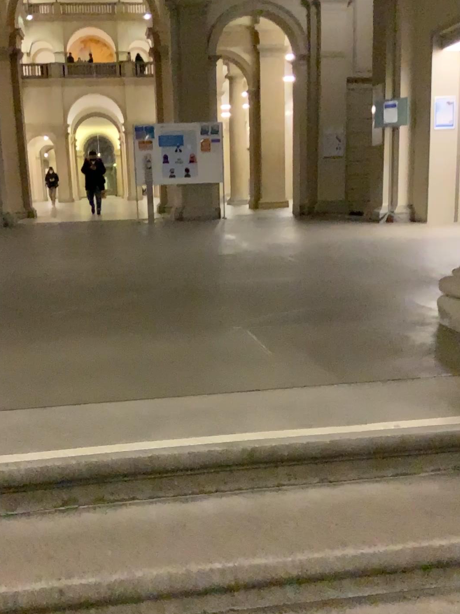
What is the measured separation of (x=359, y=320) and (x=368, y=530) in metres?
1.79

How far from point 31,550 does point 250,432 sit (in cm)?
64

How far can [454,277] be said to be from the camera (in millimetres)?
3085

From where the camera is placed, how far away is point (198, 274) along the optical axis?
193 inches

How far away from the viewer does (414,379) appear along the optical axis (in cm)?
233

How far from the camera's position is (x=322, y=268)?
499cm

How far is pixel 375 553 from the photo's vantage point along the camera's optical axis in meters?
1.57

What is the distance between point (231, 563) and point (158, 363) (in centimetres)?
119

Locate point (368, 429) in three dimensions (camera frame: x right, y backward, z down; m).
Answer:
(0.37, -1.88, 0.33)

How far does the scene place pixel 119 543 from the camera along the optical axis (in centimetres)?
157

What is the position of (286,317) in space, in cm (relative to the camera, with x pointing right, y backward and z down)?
(28, -346, 5)

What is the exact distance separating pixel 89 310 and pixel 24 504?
2091 mm

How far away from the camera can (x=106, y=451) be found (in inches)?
69.5

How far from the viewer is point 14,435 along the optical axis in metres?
1.86

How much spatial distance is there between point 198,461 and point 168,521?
196 millimetres

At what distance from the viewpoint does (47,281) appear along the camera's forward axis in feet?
15.6

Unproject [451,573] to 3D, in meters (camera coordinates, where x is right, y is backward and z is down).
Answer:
(0.52, -1.65, 0.63)
